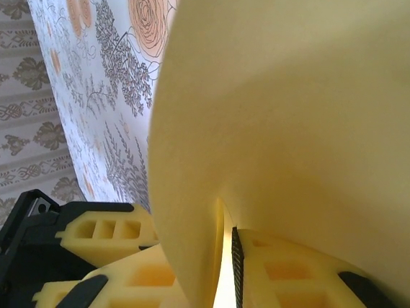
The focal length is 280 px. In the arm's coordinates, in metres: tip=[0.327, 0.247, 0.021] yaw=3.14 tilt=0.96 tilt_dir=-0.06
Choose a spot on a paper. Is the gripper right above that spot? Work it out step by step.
Paper: pixel (310, 70)
Spot straight below the gripper: (226, 239)
Error right in the picture ≈ 0.022 m
Error up in the picture ≈ 0.058 m
Picture right, in the arm's axes = (cos(yaw), sin(yaw)) = (cos(3.14), sin(3.14)) = (-1.000, 0.002)
Picture up, in the arm's axes = (-sin(yaw), cos(yaw)) = (-0.002, -1.000)
Move = error right × picture right + error up × picture up = 0.022 × (-1.000, 0.002) + 0.058 × (-0.002, -1.000) = (-0.022, -0.058) m
Goal = tip + move = (0.327, 0.247) + (-0.022, -0.058) = (0.305, 0.189) m
Length of the move = √((-0.022)² + (-0.058)²) = 0.062 m
Lined up (within 0.02 m)? 0.062 ≥ 0.02, so no
